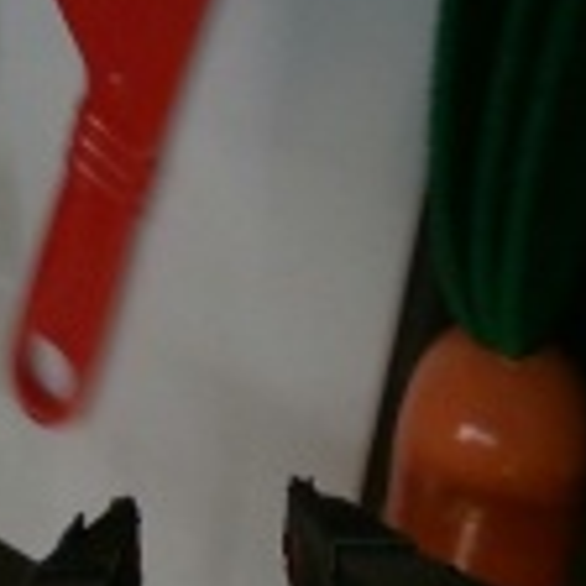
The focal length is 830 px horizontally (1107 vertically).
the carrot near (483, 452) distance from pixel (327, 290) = 4.5 cm
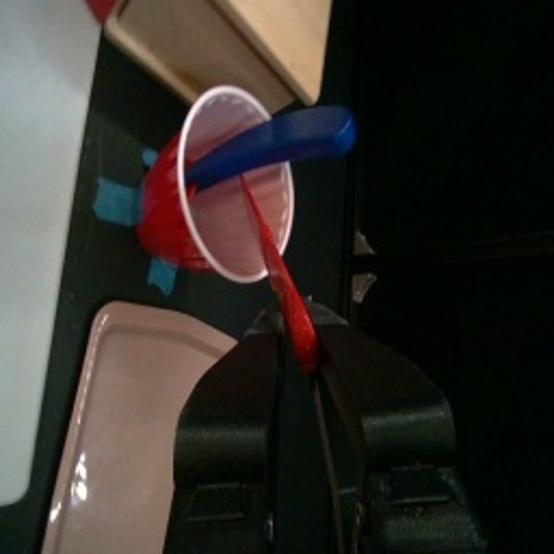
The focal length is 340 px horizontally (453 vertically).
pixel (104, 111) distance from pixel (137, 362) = 14.7 cm
